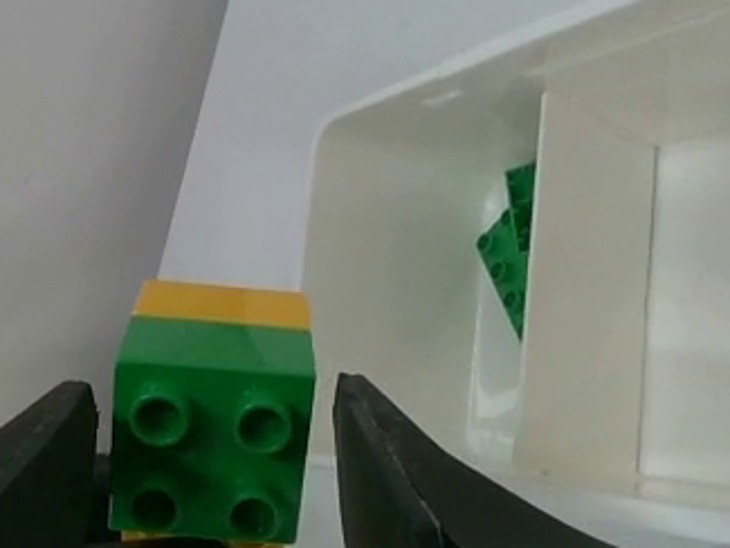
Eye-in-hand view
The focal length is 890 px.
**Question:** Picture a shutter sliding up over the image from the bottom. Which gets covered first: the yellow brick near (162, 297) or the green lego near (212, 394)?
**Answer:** The green lego

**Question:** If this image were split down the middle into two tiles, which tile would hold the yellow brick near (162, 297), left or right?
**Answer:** Left

